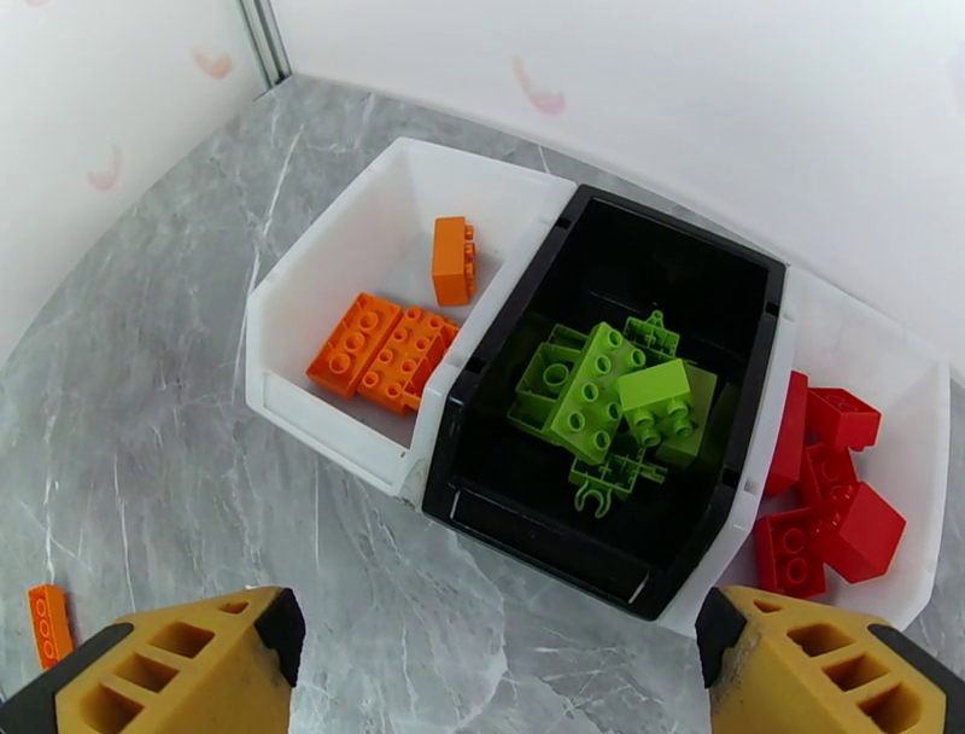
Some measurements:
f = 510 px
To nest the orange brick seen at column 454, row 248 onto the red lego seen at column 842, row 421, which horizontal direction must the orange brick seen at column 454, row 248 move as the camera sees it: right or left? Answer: Right.
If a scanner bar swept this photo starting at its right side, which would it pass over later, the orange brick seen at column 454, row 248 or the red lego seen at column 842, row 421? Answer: The orange brick.
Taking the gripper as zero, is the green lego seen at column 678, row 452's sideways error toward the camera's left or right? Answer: Right.
